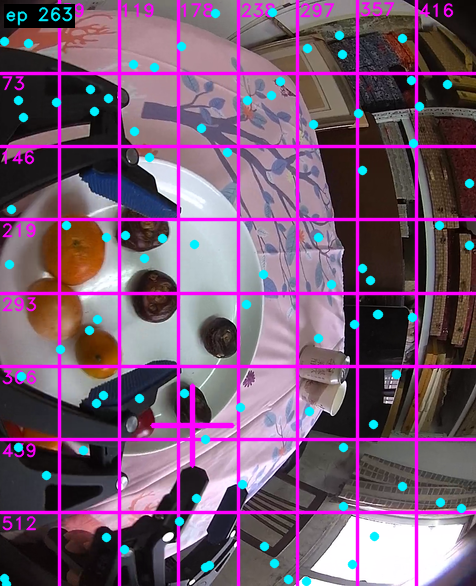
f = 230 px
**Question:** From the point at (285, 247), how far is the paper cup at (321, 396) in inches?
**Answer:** They're about 11.2 in apart.

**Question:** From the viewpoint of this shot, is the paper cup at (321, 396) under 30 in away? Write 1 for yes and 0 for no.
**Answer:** 1

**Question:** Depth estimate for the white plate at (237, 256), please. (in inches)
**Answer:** I'd estimate 9.4 in.

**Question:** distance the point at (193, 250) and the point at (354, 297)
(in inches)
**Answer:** 41.7 in

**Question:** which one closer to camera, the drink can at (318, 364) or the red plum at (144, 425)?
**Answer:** The red plum is nearer the lens.

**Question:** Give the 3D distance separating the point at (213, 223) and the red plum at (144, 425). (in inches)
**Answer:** roughly 7.6 in

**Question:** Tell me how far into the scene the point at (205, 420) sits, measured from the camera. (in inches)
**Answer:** Estimated at 7.5 in.

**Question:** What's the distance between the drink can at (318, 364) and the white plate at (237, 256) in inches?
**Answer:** My estimate is 10.4 in.

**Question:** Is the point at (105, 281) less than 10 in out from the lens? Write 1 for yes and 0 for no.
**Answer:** 1

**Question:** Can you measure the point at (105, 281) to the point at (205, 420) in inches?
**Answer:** Looks like 6.1 in.

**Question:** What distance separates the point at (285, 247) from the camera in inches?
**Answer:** Maybe 13.7 in.

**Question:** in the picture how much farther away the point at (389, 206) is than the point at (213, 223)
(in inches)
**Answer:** Around 23.0 in deeper.

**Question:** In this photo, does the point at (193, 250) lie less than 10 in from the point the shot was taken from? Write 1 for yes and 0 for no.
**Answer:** 1

